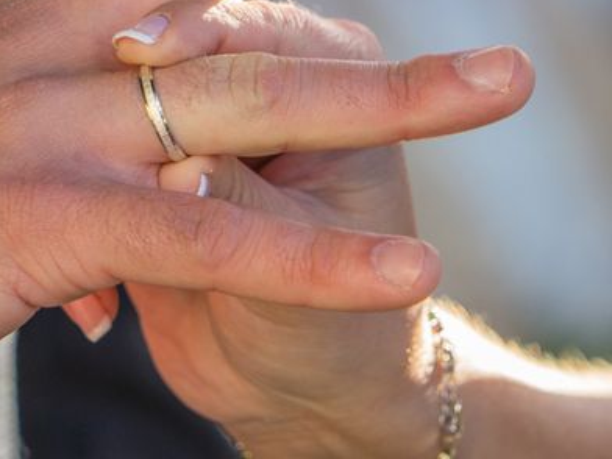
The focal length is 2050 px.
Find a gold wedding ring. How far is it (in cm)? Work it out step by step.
Position in the image: (158, 114)
Opposite edges: (141, 66), (177, 161)
Size in the image = sqrt((177 - 141)**2 + (161 - 66)**2) = 102 px
Real size ~ 2.1 cm
Depth = focal length * real size / size in the image = 2050 * 2.1 / 102 = 42.2 cm
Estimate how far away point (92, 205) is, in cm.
41.6
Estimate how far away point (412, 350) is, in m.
0.500
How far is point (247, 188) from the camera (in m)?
0.439
